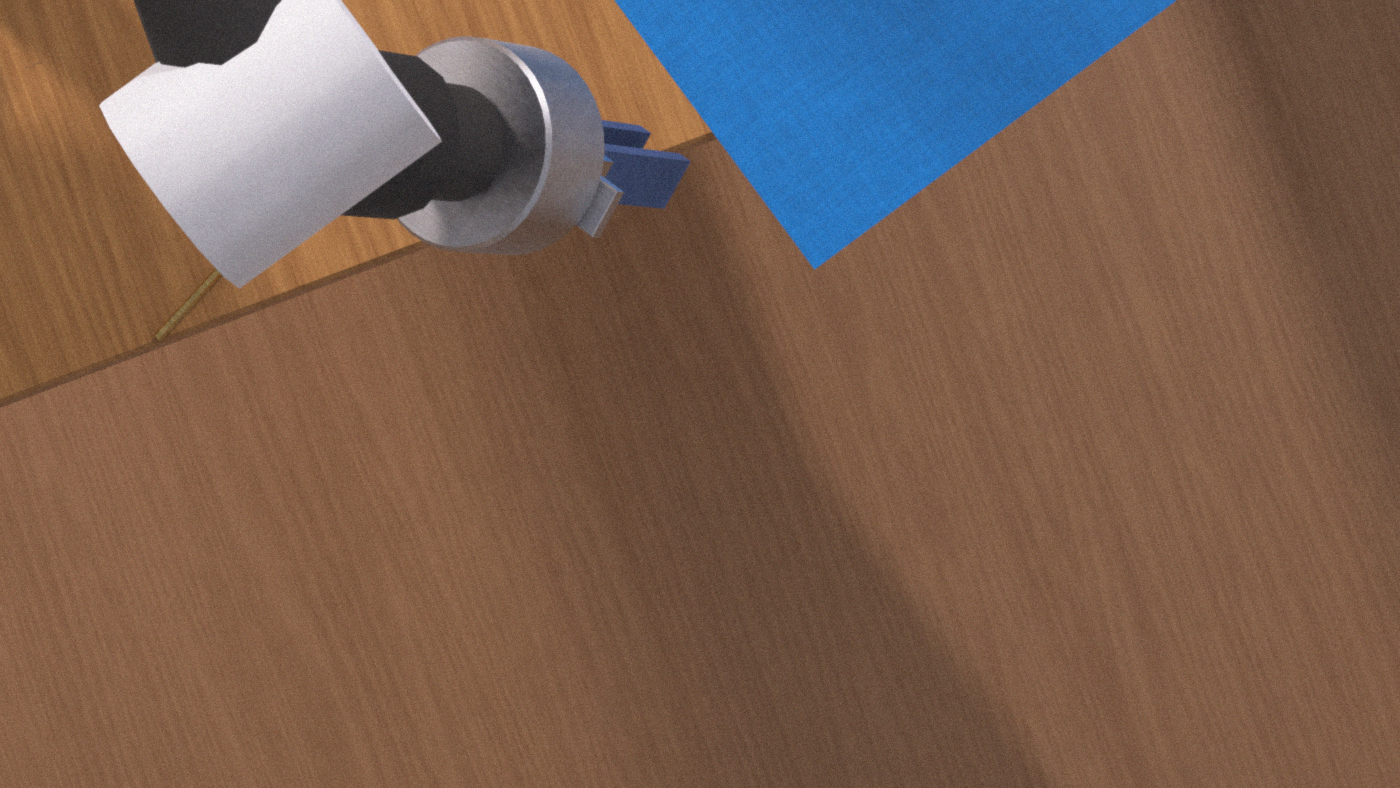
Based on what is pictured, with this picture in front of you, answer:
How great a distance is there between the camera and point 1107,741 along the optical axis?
6.839 ft

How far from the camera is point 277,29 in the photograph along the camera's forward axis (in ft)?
3.175

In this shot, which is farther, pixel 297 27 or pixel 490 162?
pixel 490 162

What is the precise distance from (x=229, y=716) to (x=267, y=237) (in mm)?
1154

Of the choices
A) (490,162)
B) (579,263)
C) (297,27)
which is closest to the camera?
(297,27)

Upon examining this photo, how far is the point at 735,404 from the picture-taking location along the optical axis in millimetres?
2083

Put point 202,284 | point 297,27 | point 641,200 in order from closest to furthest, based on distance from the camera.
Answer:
point 297,27 → point 641,200 → point 202,284

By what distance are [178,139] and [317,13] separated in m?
0.062

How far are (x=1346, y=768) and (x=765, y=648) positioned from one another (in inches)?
16.72

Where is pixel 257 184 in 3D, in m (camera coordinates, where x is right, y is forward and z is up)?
(-0.147, 0.969, 0.070)

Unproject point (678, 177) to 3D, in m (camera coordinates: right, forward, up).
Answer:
(-0.009, 1.219, 0.091)

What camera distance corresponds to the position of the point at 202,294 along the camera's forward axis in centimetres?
134.5

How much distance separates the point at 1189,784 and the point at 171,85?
4.232 ft

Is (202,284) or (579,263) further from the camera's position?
(579,263)

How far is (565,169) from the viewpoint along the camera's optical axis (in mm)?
1094

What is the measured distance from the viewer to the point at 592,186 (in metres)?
1.114

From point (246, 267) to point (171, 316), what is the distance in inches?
14.44

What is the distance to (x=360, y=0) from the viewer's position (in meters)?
1.347

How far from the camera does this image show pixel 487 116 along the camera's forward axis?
1.082 meters

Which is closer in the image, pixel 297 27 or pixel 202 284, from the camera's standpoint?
pixel 297 27

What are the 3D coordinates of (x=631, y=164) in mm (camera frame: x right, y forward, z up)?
(-28, 1182, 93)

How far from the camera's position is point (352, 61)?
0.963m

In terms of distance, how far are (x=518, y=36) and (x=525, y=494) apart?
2.542 feet
